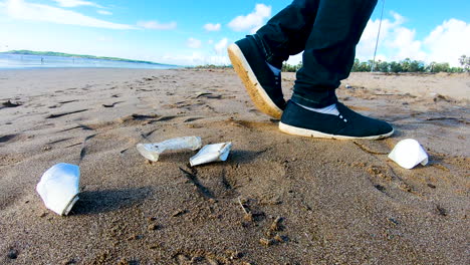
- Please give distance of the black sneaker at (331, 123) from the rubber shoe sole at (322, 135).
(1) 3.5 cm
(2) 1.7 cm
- (1)
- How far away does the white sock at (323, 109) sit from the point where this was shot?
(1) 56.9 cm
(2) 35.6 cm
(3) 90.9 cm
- (3)
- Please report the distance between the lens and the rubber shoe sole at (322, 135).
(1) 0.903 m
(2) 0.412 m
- (1)
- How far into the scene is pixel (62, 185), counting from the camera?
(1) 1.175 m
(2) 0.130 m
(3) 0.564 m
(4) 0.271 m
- (3)
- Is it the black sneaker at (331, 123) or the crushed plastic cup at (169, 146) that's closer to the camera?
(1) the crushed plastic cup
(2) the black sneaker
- (1)
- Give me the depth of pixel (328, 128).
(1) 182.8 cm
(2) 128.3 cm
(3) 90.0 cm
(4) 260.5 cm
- (3)
